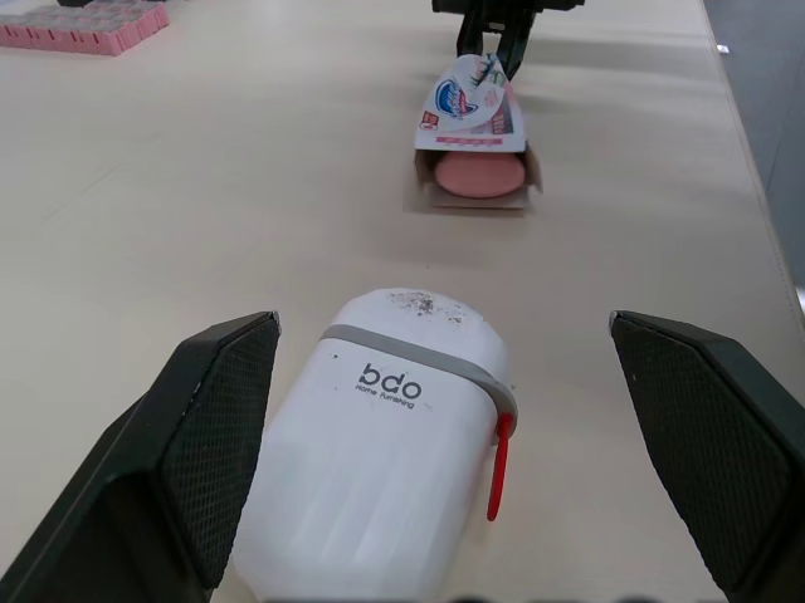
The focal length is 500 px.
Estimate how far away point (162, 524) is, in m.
0.060
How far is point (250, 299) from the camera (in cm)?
22.5
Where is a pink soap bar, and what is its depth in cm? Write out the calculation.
Position in the image: (478, 173)
Opposite edges: (434, 175), (525, 175)
Size in the image = 525 - 434 = 91 px
True size ≈ 4.8 cm
Distance = focal length · true size / size in the image = 500 · 4.8 / 91 = 26.4 cm
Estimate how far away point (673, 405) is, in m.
0.080
